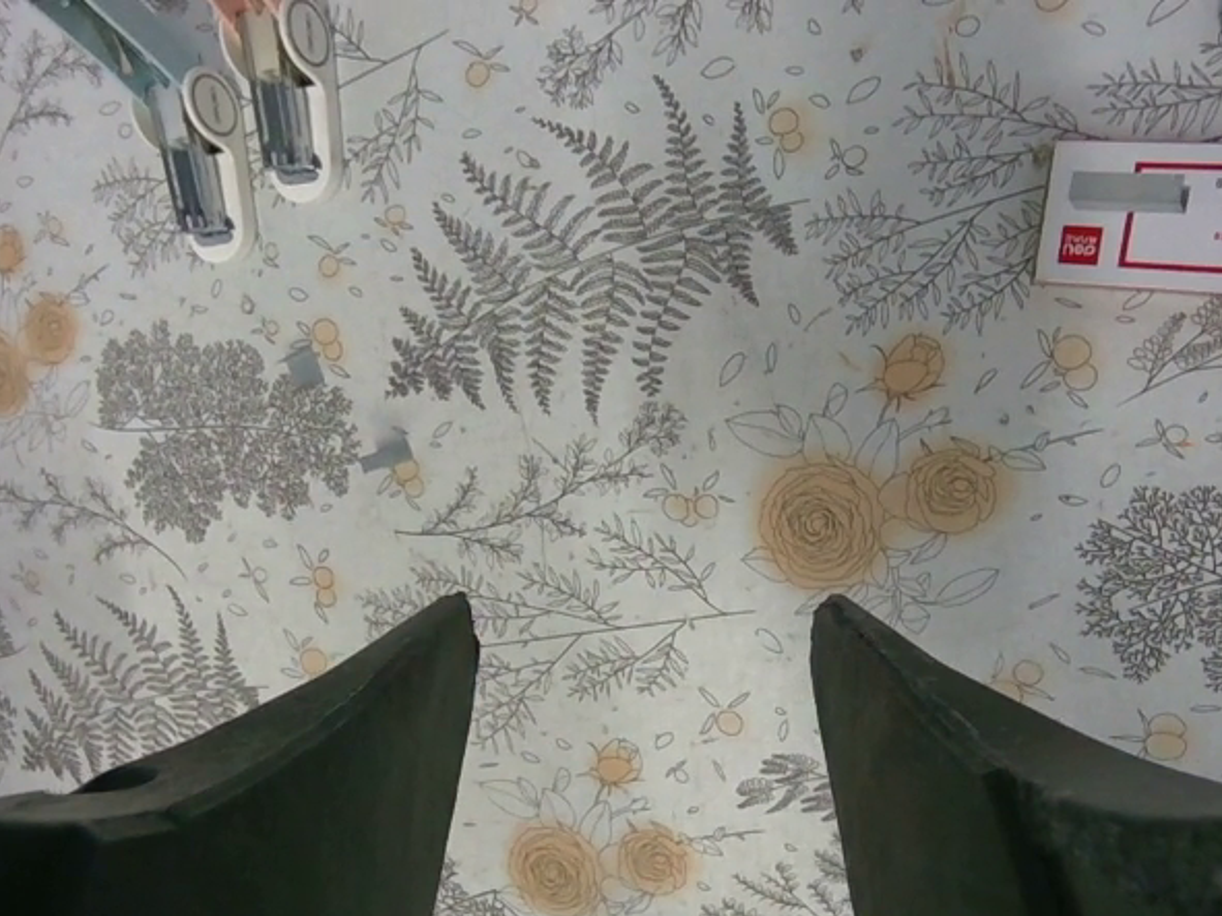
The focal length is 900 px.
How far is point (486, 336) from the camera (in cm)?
31.5
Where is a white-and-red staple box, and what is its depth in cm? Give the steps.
Location: (1189, 218)
Edges: (1188, 291), (1195, 142)
Size in pixels = √((1195 - 1188)² + (291 - 142)²) = 149 px
Physical size ≈ 3.7 cm
Depth = focal length × physical size / size in pixels = 900 × 3.7 / 149 = 22.3 cm
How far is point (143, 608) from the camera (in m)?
0.389
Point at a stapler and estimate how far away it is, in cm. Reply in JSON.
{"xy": [209, 112], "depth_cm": 31.6}
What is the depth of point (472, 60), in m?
0.299
